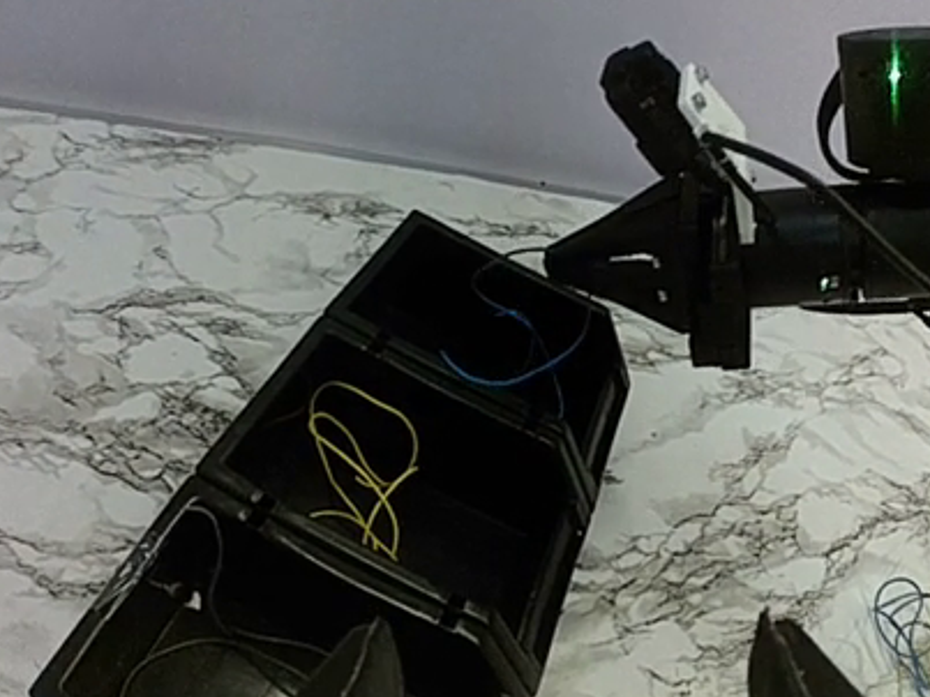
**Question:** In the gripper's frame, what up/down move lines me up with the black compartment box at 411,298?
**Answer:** Down by 0.151 meters

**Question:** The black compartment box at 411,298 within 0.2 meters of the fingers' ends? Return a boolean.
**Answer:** False

